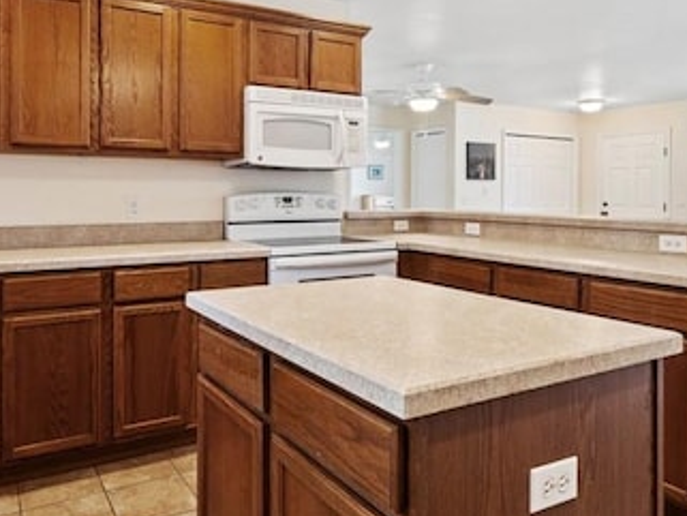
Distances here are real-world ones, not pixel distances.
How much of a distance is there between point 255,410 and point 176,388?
5.24ft

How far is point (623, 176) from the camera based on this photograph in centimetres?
882

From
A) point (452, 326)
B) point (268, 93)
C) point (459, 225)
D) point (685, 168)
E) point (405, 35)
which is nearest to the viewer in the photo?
point (452, 326)

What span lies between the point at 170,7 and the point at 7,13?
795mm

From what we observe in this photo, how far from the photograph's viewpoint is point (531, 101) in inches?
324

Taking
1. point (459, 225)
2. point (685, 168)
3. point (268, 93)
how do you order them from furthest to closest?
1. point (685, 168)
2. point (459, 225)
3. point (268, 93)

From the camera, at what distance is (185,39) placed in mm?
3189

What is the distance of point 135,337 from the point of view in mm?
2769

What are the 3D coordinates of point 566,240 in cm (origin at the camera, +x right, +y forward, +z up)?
(120, 344, 10)

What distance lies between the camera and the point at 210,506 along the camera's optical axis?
172 centimetres

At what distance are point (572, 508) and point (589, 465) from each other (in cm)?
8

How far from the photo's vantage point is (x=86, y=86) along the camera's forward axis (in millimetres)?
2928

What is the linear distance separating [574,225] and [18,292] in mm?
2744

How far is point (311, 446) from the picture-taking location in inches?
48.7

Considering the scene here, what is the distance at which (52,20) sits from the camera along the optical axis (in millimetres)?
2819

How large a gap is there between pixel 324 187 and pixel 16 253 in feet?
6.29

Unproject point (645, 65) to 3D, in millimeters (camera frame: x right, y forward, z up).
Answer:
(2922, 6064, 1891)

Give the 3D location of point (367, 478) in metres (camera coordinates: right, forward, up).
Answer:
(0.04, 1.08, -0.37)

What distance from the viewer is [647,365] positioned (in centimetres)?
131

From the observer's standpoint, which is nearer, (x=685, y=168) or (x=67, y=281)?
(x=67, y=281)

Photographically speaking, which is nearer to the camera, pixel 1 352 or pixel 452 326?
pixel 452 326

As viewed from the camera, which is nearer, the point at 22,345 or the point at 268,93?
the point at 22,345

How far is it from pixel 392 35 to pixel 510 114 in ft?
13.2
